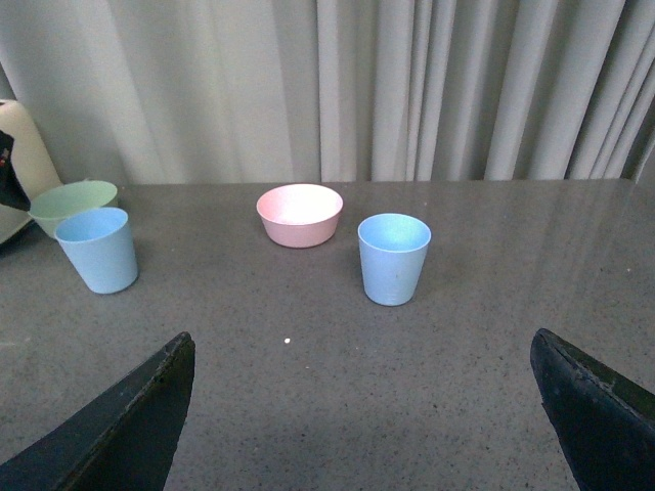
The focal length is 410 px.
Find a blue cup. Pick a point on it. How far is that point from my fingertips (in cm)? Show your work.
Where the fingertips would meet: pixel (359, 341), depth: about 10.0 cm
Blue cup: pixel (394, 239), depth: about 47.7 cm
Forward = object depth - fingertip depth = 47.7 - 10.0 = 37.7 cm
Right of the fingertips: about 7.0 cm
Down from the fingertips: about -3.5 cm
Distance = sqrt(forward^2 + right^2 + down^2) = sqrt(37.7^2 + 7.0^2 + (-3.5)^2) = 38.5 cm
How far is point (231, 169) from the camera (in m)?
0.752
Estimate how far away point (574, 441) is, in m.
0.085
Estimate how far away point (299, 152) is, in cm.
71.1
